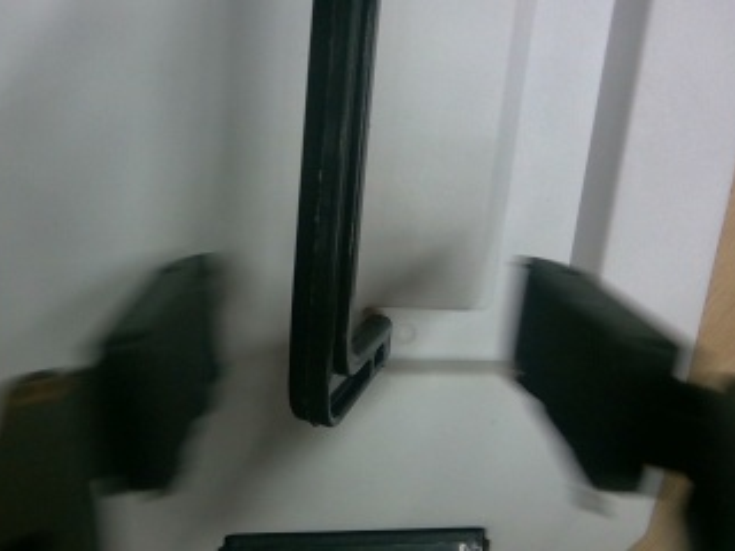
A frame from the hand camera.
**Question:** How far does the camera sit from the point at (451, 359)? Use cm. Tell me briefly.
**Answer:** The depth of the point at (451, 359) is 13.3cm.

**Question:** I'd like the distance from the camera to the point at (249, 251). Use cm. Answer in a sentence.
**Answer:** The distance between the lens and the point at (249, 251) is 11.4cm.

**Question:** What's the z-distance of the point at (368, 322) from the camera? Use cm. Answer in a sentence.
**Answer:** From the viewpoint of this photo, the point at (368, 322) is 12.1cm away.

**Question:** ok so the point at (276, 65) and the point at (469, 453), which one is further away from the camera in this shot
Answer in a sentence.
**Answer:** Of the point at (276, 65) and the point at (469, 453), the one farther from the camera is the point at (469, 453).

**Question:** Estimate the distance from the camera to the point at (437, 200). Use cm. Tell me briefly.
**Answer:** Measured from the camera, the point at (437, 200) is 12.3cm away.

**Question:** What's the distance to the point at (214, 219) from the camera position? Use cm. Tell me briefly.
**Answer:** The scene depth at the point at (214, 219) is 11.1cm.

